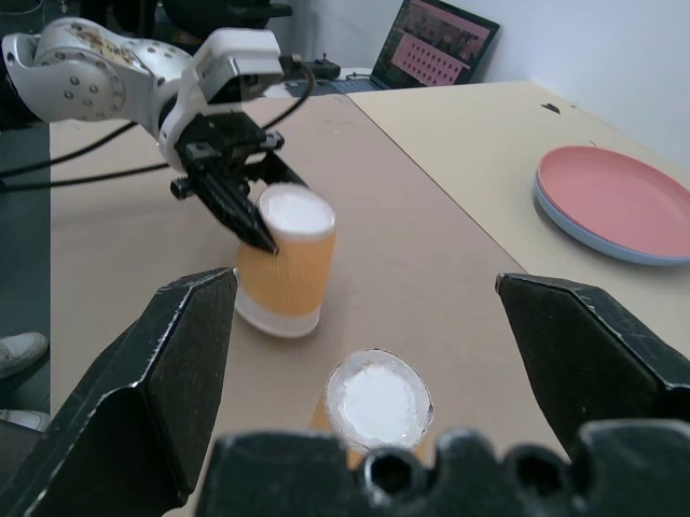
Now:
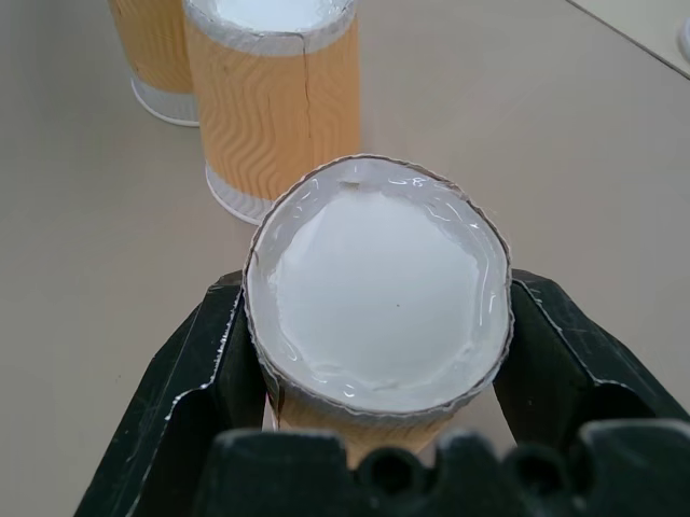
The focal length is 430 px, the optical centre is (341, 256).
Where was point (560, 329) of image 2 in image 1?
on the gripper
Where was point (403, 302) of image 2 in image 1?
out of view
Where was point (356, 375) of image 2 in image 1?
out of view
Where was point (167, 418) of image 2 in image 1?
on the gripper
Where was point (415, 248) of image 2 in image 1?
out of view
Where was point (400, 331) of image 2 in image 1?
out of view
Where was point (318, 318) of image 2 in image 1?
out of view
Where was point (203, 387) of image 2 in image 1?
on the gripper
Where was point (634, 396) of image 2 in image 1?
on the gripper
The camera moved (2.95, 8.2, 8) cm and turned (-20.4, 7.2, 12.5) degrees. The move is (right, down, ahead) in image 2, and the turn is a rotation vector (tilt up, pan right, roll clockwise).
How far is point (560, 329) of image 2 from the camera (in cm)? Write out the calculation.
In image 1: it moves with the camera, so can't triangulate
Depth ≈ 6.8 cm
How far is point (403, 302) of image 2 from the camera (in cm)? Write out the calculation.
In image 1: out of view, so can't triangulate
Depth ≈ 7.7 cm
